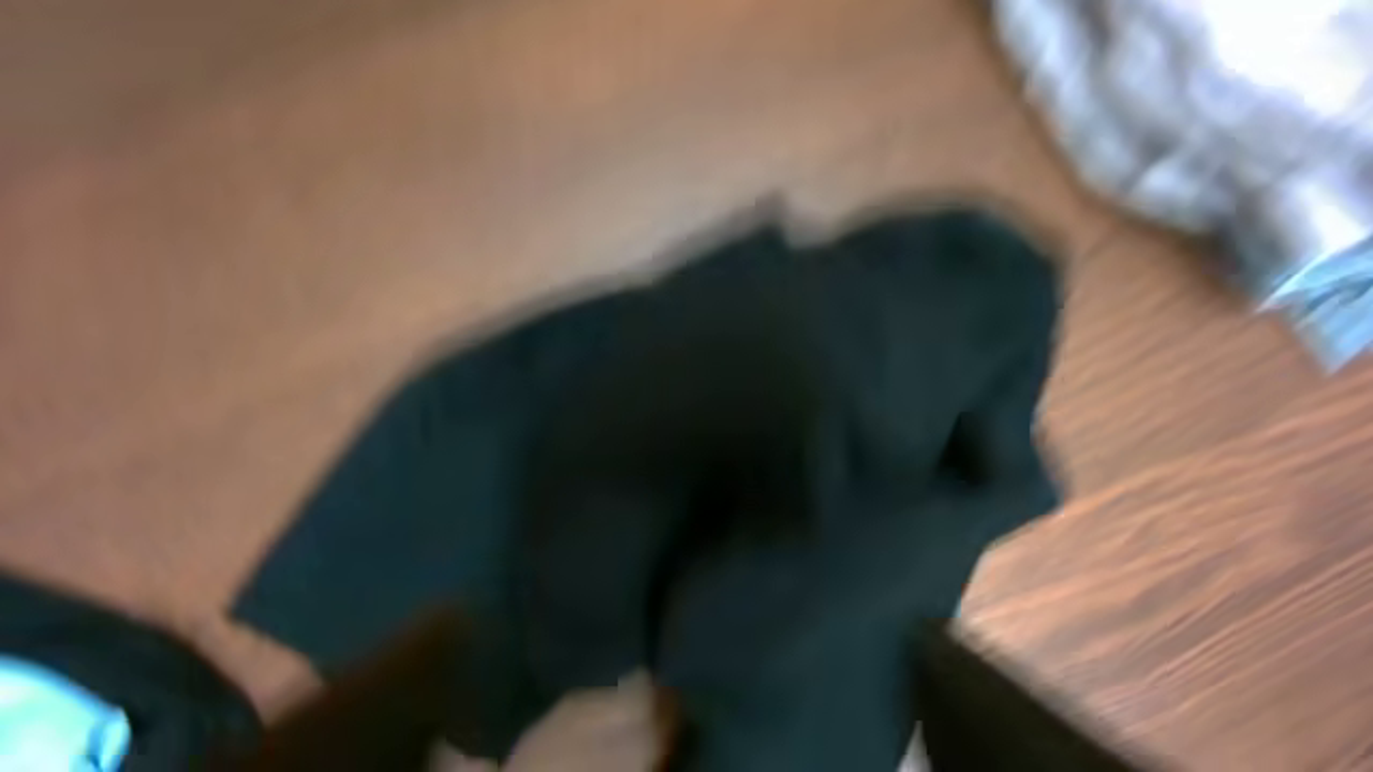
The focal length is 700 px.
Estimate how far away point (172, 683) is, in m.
0.322
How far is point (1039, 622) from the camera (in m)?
0.348
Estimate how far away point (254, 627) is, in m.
0.333
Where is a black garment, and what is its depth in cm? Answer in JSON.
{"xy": [702, 479], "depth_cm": 34.1}
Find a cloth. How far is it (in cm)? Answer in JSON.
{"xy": [1204, 95], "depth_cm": 30.0}
